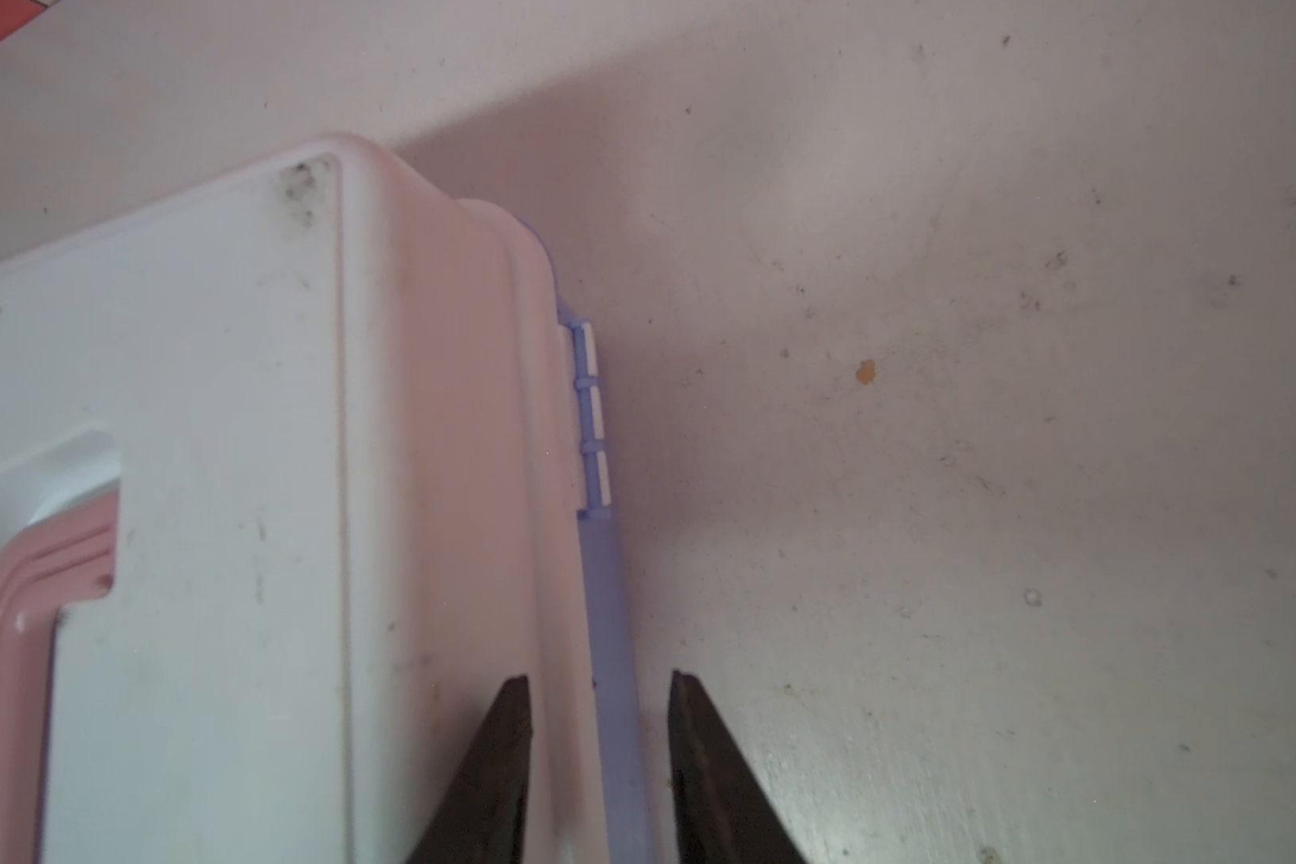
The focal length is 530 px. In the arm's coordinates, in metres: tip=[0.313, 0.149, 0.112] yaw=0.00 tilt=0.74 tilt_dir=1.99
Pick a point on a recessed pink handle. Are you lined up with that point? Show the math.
Recessed pink handle: pixel (54, 568)
Where the gripper would land if lowered vertically: (684, 611)
Error right in the picture ~ -0.104 m
Error up in the picture ~ 0.022 m
Picture right, in the arm's axes = (cos(yaw), sin(yaw)) = (cos(0.00), sin(0.00)) = (1.000, 0.000)
Picture up, in the arm's axes = (-sin(yaw), cos(yaw)) = (0.000, 1.000)
Move = error right * picture right + error up * picture up = -0.104 * (1.000, 0.000) + 0.022 * (0.000, 1.000) = (-0.104, 0.022) m
New position = tip + move = (0.313, 0.149) + (-0.104, 0.022) = (0.209, 0.171) m
Length of the move = sqrt((-0.104)**2 + 0.022**2) = 0.106 m
Lined up (within 0.02 m)? 0.106 >= 0.02, so no
